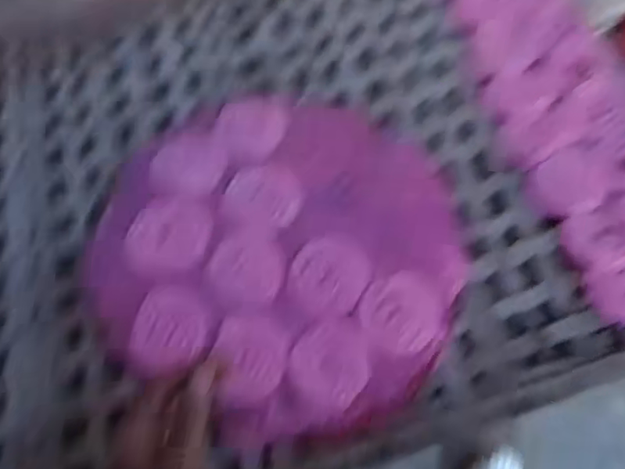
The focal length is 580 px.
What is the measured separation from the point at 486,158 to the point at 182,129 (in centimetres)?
33.5

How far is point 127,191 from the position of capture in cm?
61.1

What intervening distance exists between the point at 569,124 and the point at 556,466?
3.388 feet

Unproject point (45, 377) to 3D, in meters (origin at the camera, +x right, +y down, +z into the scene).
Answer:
(-0.255, 0.137, 0.553)

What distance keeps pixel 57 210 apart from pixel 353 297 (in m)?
0.339

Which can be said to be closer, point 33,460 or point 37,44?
point 33,460

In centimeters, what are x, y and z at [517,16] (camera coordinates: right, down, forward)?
(24.0, -25.5, 67.5)

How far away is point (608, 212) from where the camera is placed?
56.9 cm

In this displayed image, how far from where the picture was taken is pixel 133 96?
2.235 feet

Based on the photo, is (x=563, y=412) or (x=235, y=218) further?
(x=563, y=412)

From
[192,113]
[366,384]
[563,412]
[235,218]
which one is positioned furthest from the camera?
[563,412]

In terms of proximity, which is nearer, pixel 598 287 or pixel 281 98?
pixel 598 287

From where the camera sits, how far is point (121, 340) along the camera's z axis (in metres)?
0.536

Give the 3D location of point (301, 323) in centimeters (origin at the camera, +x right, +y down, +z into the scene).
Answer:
(-1.0, 8.3, 53.5)

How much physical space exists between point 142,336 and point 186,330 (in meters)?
0.041

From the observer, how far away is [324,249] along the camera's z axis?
56.3 cm

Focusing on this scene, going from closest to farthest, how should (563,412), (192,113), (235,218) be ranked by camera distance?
(235,218), (192,113), (563,412)

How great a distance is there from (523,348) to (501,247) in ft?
0.345

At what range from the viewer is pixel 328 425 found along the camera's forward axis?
50.8 cm

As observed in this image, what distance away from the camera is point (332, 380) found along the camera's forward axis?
0.516 meters

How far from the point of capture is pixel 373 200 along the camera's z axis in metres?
0.577

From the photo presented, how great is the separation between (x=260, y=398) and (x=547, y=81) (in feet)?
1.492

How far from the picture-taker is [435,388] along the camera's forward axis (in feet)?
1.803
